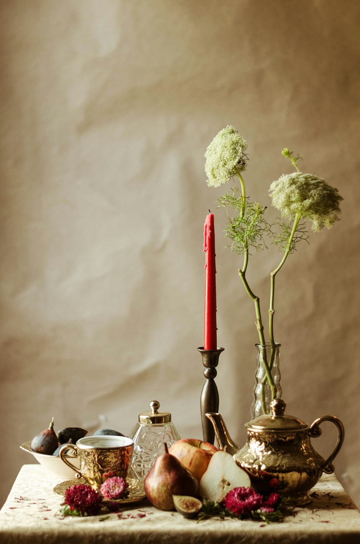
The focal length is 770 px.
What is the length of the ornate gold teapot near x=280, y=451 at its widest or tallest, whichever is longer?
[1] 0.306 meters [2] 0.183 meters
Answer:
2
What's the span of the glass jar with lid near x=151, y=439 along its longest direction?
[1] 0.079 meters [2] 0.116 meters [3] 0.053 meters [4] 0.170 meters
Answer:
2
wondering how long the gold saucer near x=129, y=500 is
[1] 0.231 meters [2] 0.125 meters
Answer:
2
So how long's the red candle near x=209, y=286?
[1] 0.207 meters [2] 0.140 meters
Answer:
1
